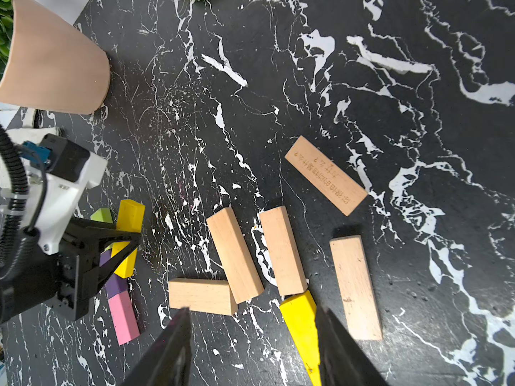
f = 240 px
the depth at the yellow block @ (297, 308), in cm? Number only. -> 21.6
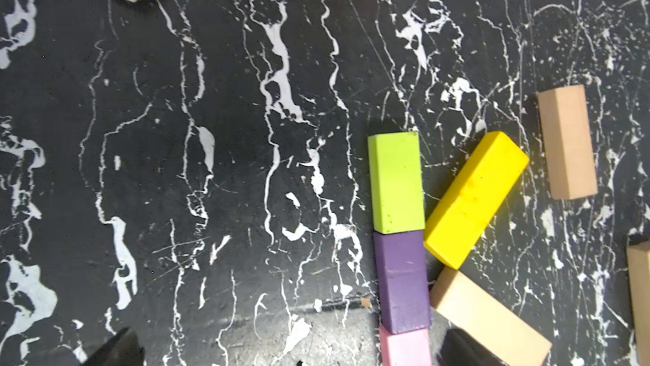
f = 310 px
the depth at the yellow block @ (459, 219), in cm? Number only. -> 20.6
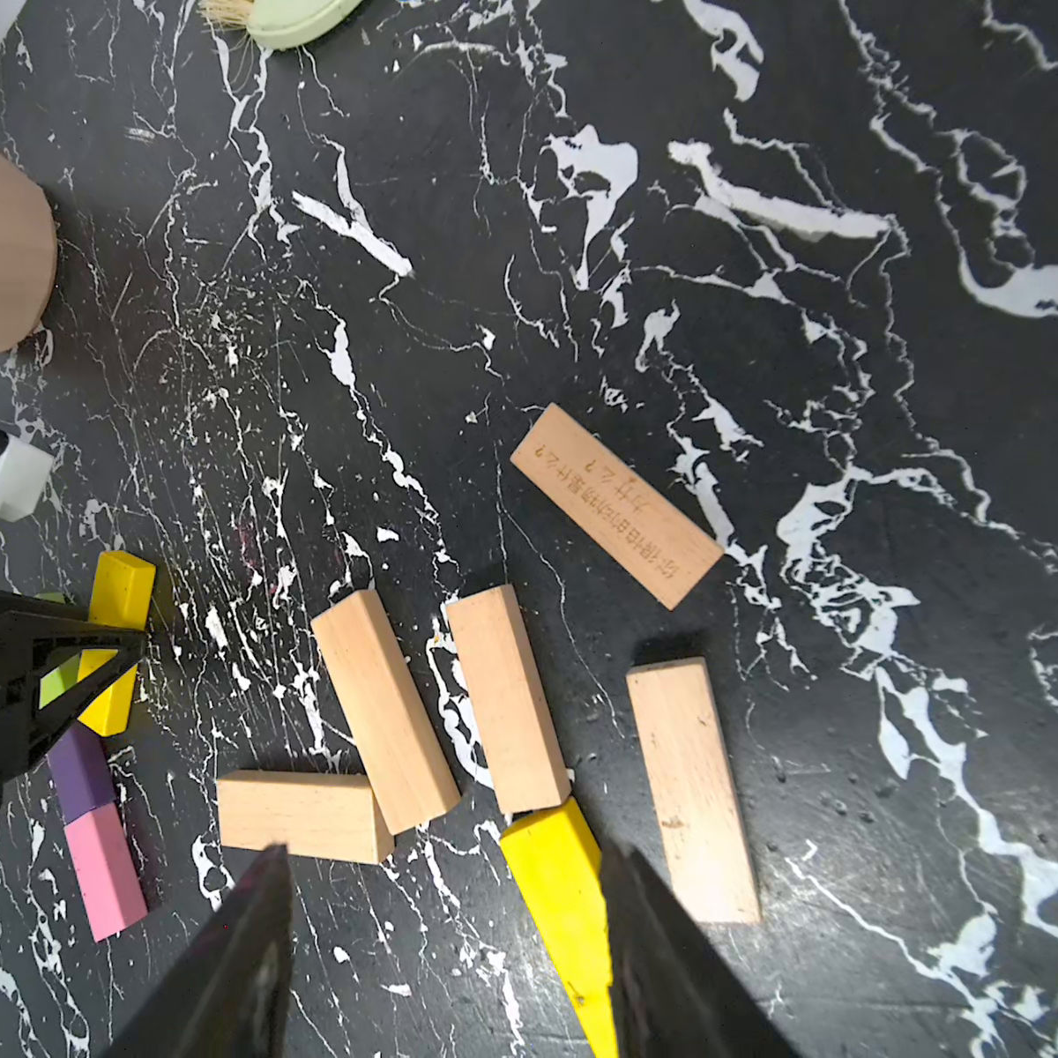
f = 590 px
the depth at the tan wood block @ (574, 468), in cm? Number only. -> 20.7
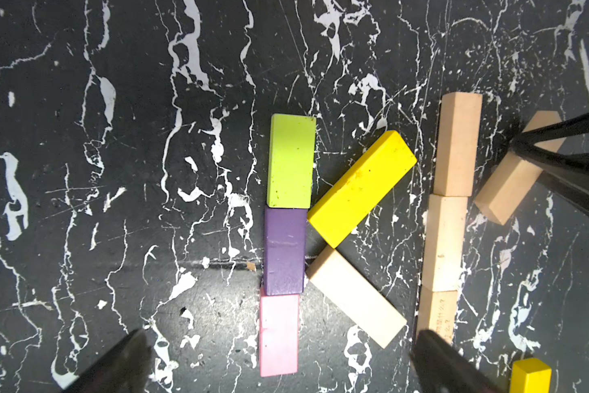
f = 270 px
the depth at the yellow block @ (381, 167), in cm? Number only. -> 20.2
